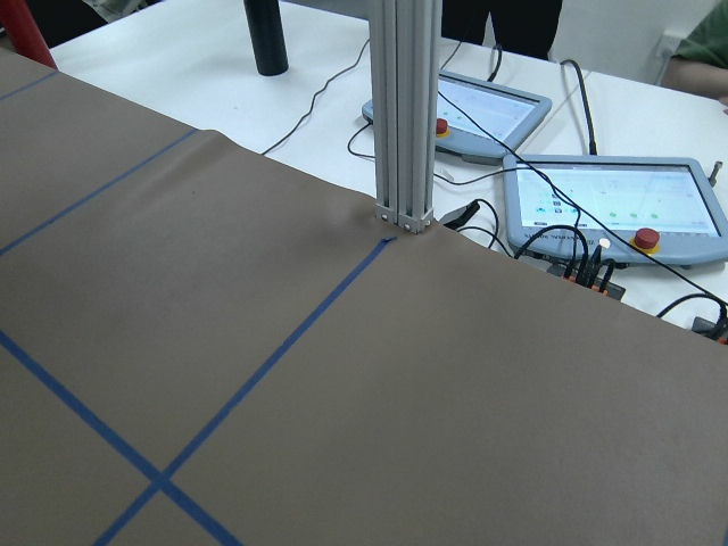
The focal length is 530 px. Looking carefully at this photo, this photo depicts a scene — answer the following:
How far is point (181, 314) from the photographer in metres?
0.568

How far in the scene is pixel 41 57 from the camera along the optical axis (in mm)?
1179

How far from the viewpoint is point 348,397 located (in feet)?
1.602

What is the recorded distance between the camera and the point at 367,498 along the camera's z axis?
42.4 cm

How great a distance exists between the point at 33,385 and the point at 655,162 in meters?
0.884

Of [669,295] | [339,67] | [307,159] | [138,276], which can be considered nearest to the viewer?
[138,276]

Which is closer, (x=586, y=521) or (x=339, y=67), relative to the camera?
(x=586, y=521)

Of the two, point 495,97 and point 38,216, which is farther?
point 495,97

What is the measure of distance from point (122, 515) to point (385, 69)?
45.5 centimetres

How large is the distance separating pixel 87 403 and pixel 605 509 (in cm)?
46.4

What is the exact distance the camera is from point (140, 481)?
44.3 cm

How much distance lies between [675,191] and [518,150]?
0.255 metres

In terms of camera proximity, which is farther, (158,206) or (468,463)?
(158,206)

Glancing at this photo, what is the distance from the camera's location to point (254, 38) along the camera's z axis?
1.117m

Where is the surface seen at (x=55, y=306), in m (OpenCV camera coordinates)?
(-0.346, 0.039, 0.586)

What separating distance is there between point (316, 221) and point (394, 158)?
0.141m

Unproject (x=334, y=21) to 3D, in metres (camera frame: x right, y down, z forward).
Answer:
(-0.078, -0.644, 1.353)

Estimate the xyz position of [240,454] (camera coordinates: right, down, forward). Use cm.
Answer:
(-10.8, 15.9, 45.5)

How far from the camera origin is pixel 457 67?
44.55 inches

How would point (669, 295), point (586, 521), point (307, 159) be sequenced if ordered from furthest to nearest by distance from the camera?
point (307, 159)
point (669, 295)
point (586, 521)

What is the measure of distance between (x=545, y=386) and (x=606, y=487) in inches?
3.84

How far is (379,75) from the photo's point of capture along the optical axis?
515mm

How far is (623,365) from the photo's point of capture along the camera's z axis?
49.5 cm
